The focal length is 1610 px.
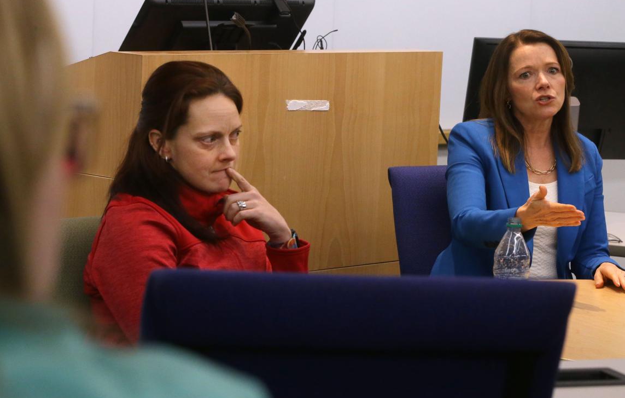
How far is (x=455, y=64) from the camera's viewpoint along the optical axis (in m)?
9.46

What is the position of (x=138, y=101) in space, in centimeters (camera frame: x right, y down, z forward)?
(-44, -25, 410)

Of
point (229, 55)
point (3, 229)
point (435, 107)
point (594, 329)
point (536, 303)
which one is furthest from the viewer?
point (435, 107)

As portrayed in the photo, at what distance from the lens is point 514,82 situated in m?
5.09

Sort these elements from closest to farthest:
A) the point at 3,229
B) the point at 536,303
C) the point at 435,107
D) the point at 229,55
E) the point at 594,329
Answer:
the point at 3,229 < the point at 536,303 < the point at 594,329 < the point at 229,55 < the point at 435,107

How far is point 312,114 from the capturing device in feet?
15.6

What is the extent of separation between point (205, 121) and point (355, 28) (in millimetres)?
5243

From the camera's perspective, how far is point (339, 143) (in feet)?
16.0

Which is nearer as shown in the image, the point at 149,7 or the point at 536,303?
the point at 536,303

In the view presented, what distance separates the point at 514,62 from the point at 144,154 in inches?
71.6

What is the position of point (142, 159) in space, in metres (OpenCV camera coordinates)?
(-0.38, -0.09, 3.65)

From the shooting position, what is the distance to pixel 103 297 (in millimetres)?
3265

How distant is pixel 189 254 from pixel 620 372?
1243 mm

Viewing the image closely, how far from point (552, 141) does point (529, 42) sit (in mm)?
328

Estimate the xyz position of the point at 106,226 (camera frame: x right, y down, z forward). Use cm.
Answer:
(-43, 6, 334)

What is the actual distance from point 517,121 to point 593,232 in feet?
1.63

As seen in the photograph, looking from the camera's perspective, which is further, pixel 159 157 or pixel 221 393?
pixel 159 157

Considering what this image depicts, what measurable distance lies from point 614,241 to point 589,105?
58cm

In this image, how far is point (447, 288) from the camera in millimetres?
1443

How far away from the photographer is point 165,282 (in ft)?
4.67

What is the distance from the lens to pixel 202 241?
11.7 feet

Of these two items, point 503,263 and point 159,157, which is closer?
point 159,157

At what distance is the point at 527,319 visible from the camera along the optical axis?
4.86 ft
